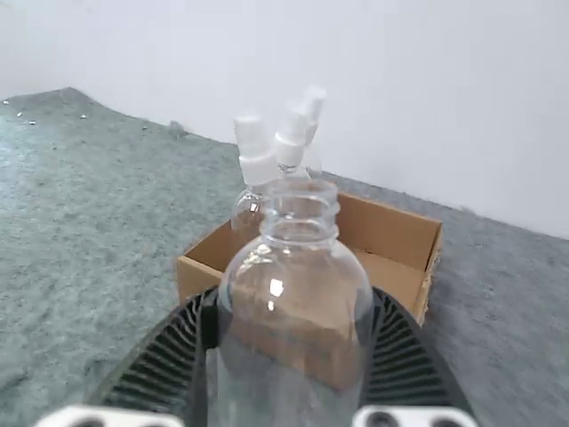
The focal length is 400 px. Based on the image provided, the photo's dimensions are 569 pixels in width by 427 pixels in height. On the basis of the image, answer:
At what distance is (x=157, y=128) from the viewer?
63.9 cm

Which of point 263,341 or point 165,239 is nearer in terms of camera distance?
point 263,341

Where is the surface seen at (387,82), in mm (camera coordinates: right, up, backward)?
(107, 150, -457)

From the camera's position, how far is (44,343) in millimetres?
264

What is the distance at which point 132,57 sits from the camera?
626 millimetres

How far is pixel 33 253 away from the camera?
0.361m

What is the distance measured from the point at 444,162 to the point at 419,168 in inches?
1.18

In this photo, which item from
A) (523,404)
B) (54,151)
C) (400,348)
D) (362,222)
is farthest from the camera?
(54,151)

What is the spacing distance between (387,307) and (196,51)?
1.786ft

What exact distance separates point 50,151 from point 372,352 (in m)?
0.571

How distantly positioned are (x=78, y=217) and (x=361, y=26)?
1.197 feet

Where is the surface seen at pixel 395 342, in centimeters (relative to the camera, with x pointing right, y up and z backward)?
(2.5, -3.2, -9.9)

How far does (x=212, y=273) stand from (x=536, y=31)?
364 mm

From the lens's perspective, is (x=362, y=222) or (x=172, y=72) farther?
(x=172, y=72)

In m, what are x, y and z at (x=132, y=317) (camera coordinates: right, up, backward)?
(-0.111, -0.071, -0.279)

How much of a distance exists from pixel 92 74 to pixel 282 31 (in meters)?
0.381

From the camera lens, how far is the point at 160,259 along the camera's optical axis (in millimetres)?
364

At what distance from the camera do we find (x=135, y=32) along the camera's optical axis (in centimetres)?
60.2

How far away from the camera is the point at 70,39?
2.200 feet

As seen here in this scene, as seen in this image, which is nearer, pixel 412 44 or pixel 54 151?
pixel 412 44

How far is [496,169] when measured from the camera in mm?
440

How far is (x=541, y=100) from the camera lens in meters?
0.393

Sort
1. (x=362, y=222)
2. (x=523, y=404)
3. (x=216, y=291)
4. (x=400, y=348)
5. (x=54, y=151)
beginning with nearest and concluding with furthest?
(x=400, y=348) < (x=216, y=291) < (x=523, y=404) < (x=362, y=222) < (x=54, y=151)
